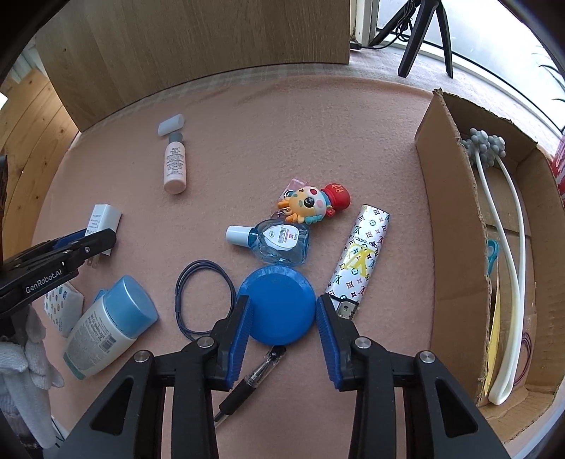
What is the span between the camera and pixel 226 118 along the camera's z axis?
195mm

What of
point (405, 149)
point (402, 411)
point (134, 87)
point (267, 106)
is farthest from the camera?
point (134, 87)

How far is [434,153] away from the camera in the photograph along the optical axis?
0.125 metres

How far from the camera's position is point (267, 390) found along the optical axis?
0.401 ft

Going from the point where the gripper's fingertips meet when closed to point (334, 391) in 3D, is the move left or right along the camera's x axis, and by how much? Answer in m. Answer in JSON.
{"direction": "right", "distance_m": 0.033}

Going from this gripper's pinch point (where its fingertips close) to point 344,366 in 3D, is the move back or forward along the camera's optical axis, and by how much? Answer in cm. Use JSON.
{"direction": "back", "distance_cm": 6.3}

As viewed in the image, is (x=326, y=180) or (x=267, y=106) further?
(x=267, y=106)

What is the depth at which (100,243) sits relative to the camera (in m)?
0.143

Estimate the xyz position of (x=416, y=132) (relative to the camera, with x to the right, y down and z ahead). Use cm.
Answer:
(12.3, -10.4, 15.4)

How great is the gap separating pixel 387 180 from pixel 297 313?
12.5cm

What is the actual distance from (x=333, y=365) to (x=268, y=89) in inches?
10.31

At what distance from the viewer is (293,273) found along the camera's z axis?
0.119 meters

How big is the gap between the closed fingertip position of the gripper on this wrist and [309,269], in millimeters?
30

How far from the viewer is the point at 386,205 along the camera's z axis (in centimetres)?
15.0

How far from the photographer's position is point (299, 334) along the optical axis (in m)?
0.116

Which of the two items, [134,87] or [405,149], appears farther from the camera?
[134,87]

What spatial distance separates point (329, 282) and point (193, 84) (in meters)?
0.322

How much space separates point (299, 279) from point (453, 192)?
0.112 metres

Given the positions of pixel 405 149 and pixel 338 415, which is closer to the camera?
pixel 338 415

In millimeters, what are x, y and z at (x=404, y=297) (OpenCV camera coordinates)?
(83, 36, 130)

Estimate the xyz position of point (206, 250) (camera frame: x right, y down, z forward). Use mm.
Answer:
(-57, 5, 155)

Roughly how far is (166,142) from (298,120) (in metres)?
0.146

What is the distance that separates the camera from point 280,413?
116 millimetres

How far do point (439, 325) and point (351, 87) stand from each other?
9.77 inches

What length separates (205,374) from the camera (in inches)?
2.46

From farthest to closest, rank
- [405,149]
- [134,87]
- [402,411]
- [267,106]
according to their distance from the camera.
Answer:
[134,87] → [267,106] → [405,149] → [402,411]

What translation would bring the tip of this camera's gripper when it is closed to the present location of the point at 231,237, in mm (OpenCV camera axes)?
(-36, -41, 14)
